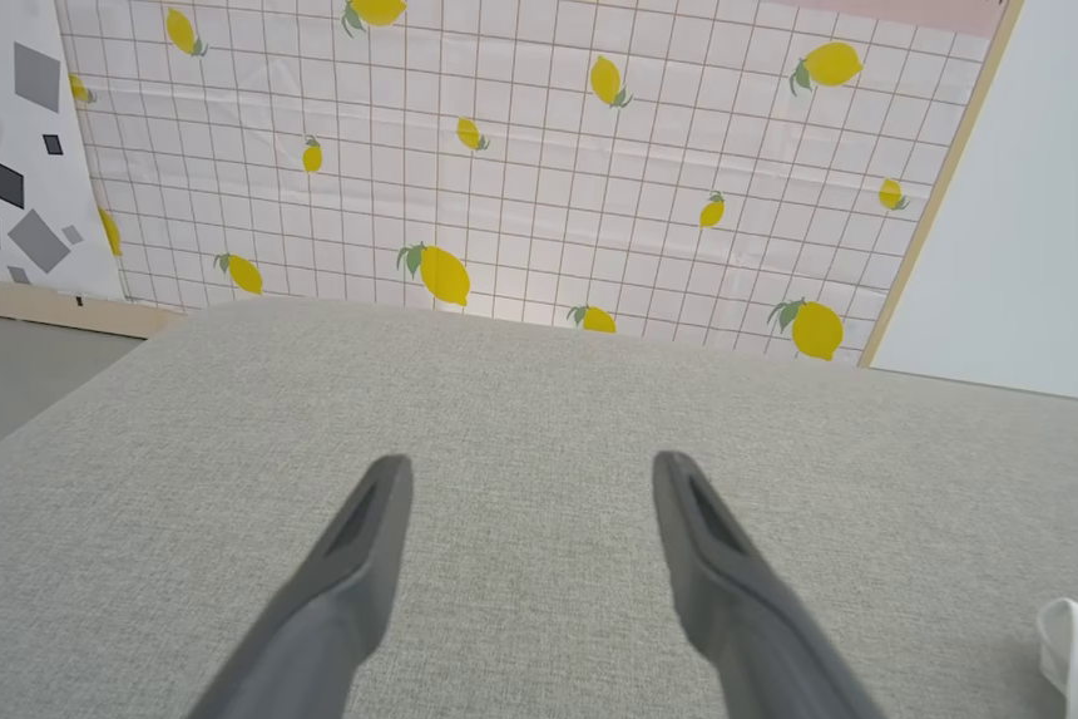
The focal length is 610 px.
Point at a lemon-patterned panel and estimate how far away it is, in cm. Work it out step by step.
Position in the image: (520, 165)
Edges: (94, 181), (941, 181)
Span in the image = 941 − 94 = 847 px
Physical span ≈ 124.2 cm
Distance = focal length × physical span ÷ span in the image = 610 × 124.2 ÷ 847 = 89.4 cm
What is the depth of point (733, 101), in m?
0.790
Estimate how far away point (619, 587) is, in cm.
24.8
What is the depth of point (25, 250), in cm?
102.2
